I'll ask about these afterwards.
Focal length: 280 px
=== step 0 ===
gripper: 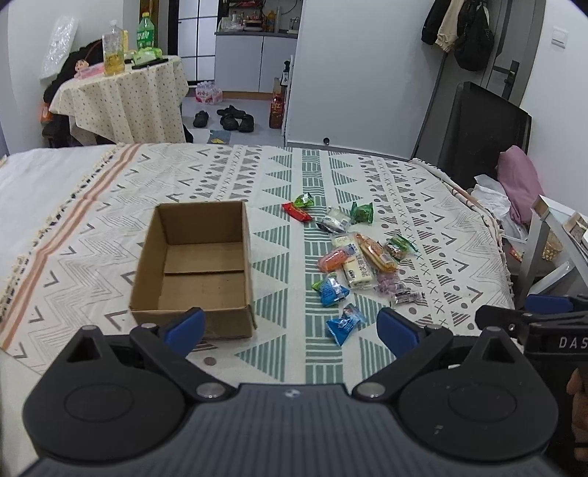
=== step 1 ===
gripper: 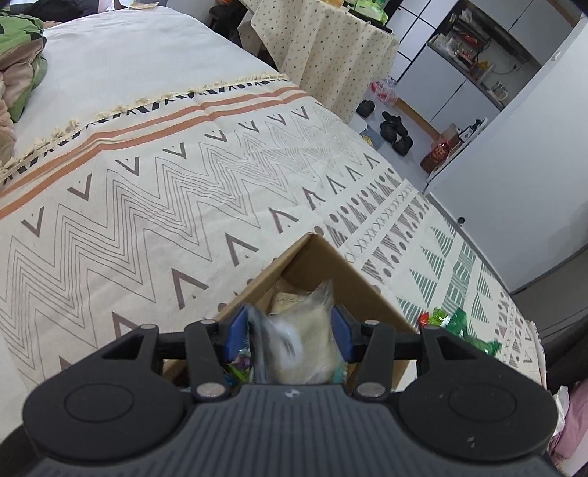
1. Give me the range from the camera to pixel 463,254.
55.2 centimetres from the camera.
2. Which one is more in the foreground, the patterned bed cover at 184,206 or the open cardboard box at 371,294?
It's the open cardboard box.
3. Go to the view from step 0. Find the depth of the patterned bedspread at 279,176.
It's 70.1 centimetres away.
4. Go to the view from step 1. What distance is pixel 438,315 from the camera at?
About 39.3 centimetres.
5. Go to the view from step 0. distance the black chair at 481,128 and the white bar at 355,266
Looks like 74.5 centimetres.
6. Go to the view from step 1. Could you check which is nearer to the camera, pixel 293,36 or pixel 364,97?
The closer one is pixel 293,36.
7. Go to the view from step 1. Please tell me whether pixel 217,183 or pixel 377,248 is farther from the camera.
Pixel 377,248 is the farther one.
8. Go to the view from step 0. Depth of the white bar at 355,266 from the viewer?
It's roughly 45.8 centimetres from the lens.
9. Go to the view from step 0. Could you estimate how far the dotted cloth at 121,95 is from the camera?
Roughly 72.8 centimetres.
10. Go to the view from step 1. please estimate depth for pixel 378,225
I'd estimate 47.9 centimetres.
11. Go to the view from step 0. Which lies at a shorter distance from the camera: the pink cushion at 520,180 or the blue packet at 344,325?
I'd say the blue packet.
